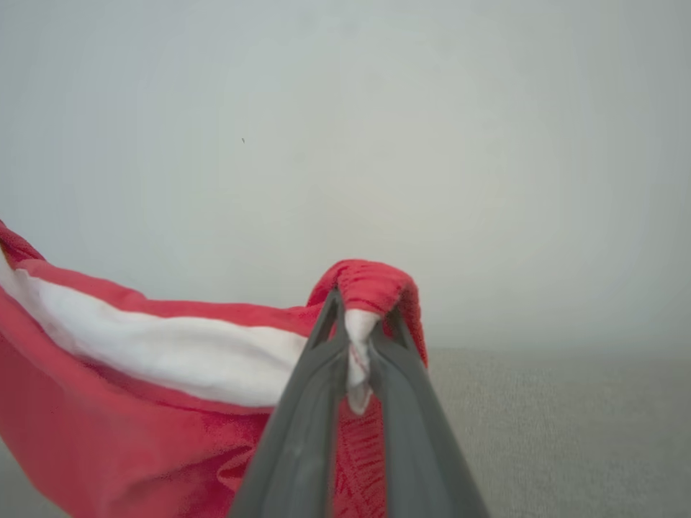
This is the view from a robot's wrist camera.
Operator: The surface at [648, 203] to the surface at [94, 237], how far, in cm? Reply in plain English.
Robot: Just about 96.3 centimeters.
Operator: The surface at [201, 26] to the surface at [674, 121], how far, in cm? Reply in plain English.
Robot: Just about 60.6 centimeters.
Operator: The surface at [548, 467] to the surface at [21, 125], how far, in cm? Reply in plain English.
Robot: Just about 103.5 centimeters.
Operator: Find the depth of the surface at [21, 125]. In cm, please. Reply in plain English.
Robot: It's roughly 75.2 centimeters from the lens.
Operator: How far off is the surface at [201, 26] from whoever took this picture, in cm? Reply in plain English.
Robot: I'd estimate 53.3 centimeters.
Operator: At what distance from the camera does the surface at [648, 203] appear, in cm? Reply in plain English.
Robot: Roughly 38.2 centimeters from the viewpoint.
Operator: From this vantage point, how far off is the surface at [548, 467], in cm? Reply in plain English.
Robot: The camera is 23.2 centimeters from the surface at [548, 467].
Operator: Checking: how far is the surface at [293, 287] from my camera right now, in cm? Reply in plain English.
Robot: About 62.2 centimeters.
